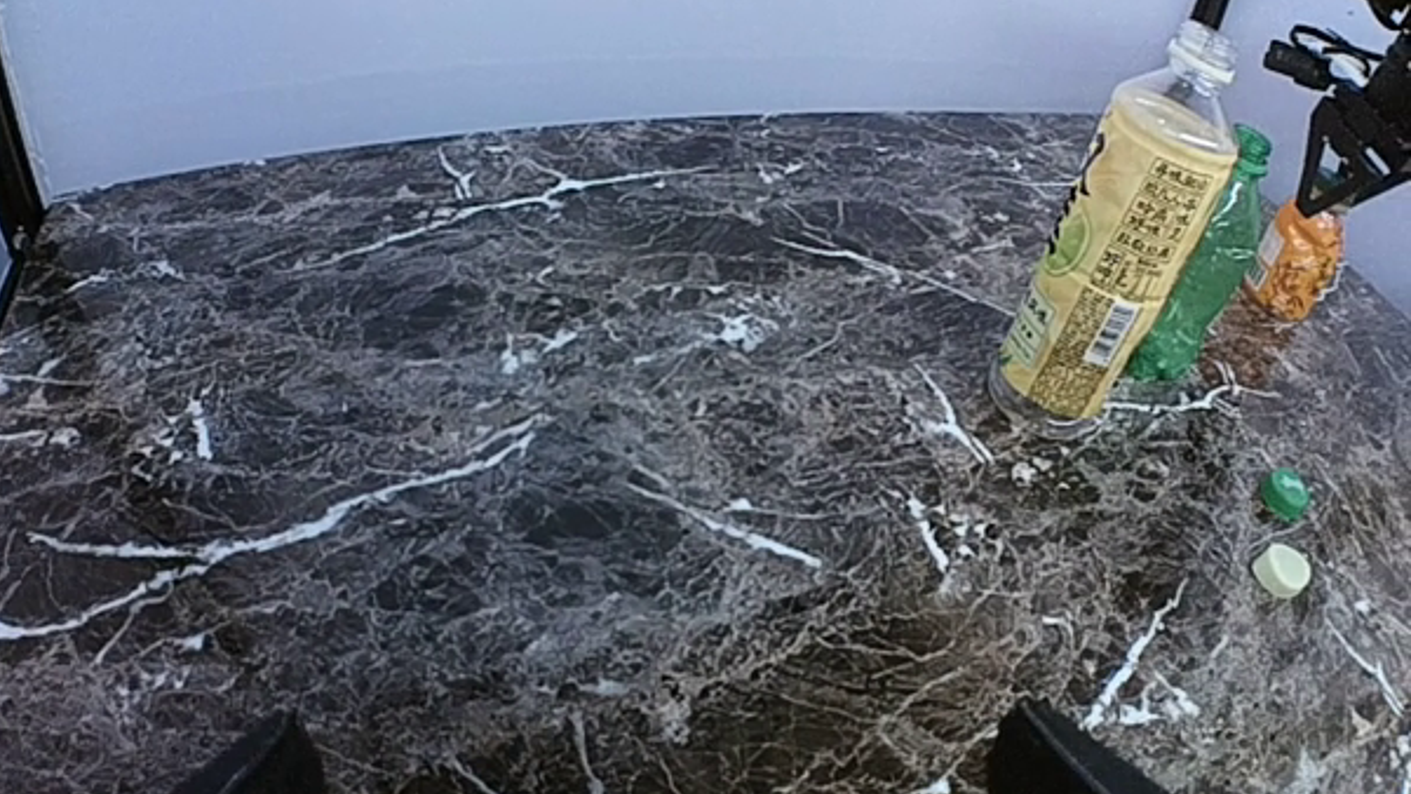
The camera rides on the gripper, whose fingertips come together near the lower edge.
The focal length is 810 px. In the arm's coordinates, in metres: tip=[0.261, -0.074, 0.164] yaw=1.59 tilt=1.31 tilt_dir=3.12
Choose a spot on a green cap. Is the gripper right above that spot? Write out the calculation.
Green cap: at (1283, 489)
Going straight down, the gripper lands: below the image
Offset right in the image ≈ 0.368 m
Offset up in the image ≈ 0.171 m
Image right, in the arm's axes = (cos(yaw), sin(yaw)) = (cos(1.59), sin(1.59)) = (-0.019, 1.000)
Image up, in the arm's axes = (-sin(yaw), cos(yaw)) = (-1.000, -0.019)
Move = offset right × image right + offset up × image up = 0.368 × (-0.019, 1.000) + 0.171 × (-1.000, -0.019) = (-0.178, 0.365) m
Goal = tip + move = (0.261, -0.074) + (-0.178, 0.365) = (0.083, 0.291) m
Distance to move = √((-0.178)² + 0.365²) = 0.406 m
Lined up (within 0.02 m)? 0.406 ≥ 0.02, so no
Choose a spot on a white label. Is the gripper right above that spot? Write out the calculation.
White label: at (1121, 318)
Going straight down, the gripper lands: below the image
Offset right in the image ≈ 0.222 m
Offset up in the image ≈ 0.214 m
Image right, in the arm's axes = (cos(yaw), sin(yaw)) = (cos(1.59), sin(1.59)) = (-0.019, 1.000)
Image up, in the arm's axes = (-sin(yaw), cos(yaw)) = (-1.000, -0.019)
Move = offset right × image right + offset up × image up = 0.222 × (-0.019, 1.000) + 0.214 × (-1.000, -0.019) = (-0.218, 0.218) m
Goal = tip + move = (0.261, -0.074) + (-0.218, 0.218) = (0.043, 0.144) m
Distance to move = √((-0.218)² + 0.218²) = 0.308 m
Lined up (within 0.02 m)? 0.308 ≥ 0.02, so no
